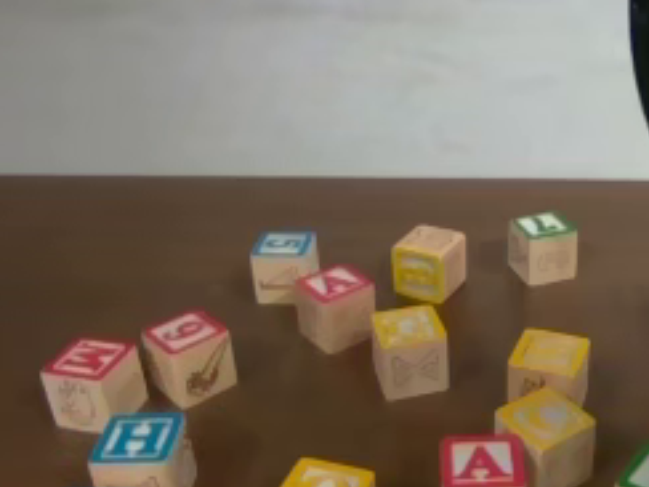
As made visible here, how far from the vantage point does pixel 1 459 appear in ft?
1.297

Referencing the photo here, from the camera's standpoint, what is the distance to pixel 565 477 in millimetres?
327

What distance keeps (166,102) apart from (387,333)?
311 millimetres

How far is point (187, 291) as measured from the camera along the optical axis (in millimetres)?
510

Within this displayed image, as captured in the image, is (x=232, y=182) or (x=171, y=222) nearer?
(x=171, y=222)

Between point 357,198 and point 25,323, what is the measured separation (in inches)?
8.89

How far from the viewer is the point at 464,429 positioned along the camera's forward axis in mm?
376

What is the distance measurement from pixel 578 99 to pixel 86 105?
1.128ft

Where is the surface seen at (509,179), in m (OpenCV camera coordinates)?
(0.134, -0.046, 0.613)

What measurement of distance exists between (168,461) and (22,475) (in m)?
0.084

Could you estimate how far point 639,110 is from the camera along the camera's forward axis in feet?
1.870

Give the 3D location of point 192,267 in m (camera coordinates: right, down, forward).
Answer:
(-0.075, 0.015, 0.536)

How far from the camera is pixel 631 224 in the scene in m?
0.536

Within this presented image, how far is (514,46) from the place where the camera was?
1.863 ft

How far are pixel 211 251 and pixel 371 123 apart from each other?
0.148 metres

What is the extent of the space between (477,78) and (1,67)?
32.9cm

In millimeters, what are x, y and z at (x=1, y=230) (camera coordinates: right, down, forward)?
(-204, -7, 607)

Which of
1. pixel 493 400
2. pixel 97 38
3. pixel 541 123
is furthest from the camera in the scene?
pixel 97 38

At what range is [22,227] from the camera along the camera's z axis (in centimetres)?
60.8

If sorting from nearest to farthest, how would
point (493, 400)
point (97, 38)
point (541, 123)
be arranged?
point (493, 400) < point (541, 123) < point (97, 38)

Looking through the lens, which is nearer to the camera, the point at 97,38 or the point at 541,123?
the point at 541,123

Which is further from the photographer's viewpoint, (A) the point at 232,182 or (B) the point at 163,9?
(A) the point at 232,182

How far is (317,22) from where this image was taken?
0.588 meters
